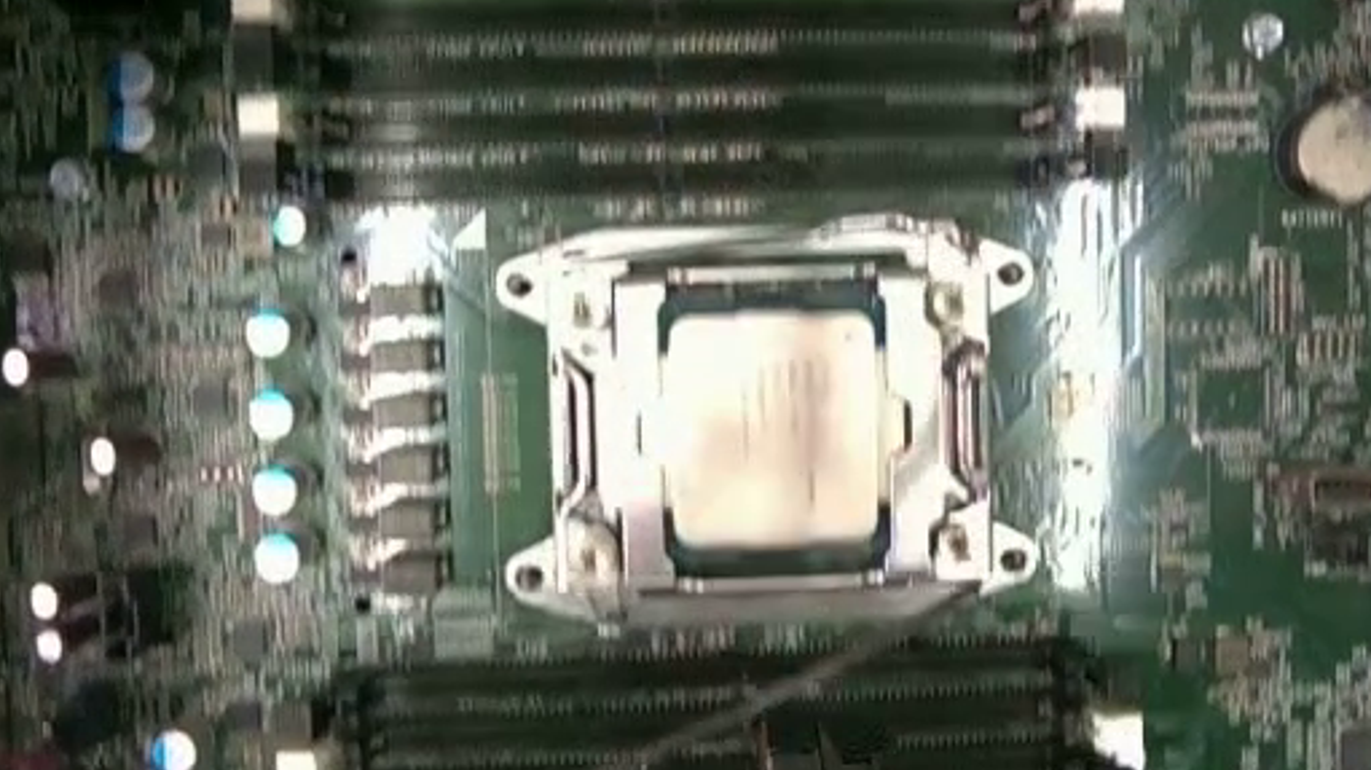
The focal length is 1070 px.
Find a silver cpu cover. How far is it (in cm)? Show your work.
Position in the image: (771, 390)
Edge pixels: (555, 426), (986, 414)
Size in the image = √((986 − 555)² + (426 − 414)²) = 431 px
Actual size ≈ 8.2 cm
Depth = focal length × actual size / size in the image = 1070 × 8.2 / 431 = 20.4 cm
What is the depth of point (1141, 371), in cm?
21.0
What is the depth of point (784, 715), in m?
0.203
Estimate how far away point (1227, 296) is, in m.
0.211
